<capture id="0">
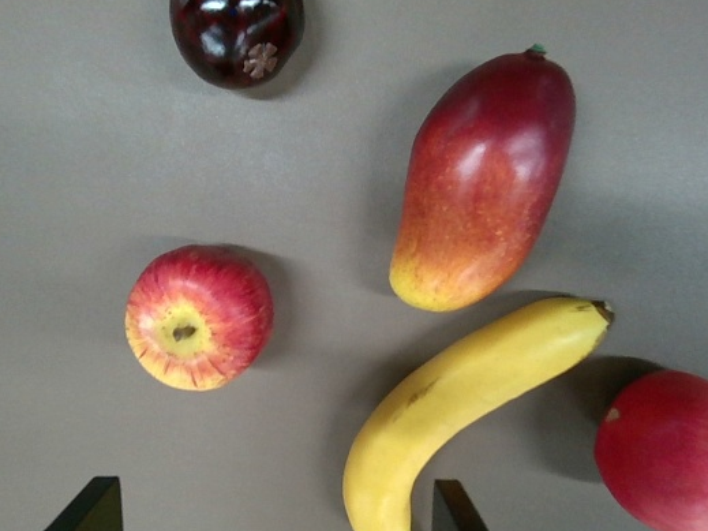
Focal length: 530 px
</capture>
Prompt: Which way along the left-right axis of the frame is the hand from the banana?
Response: left

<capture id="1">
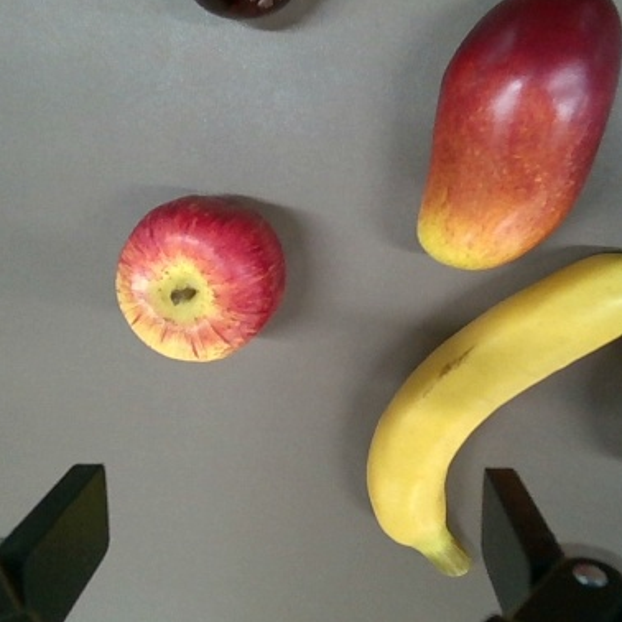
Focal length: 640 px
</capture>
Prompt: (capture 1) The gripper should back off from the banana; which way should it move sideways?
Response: left

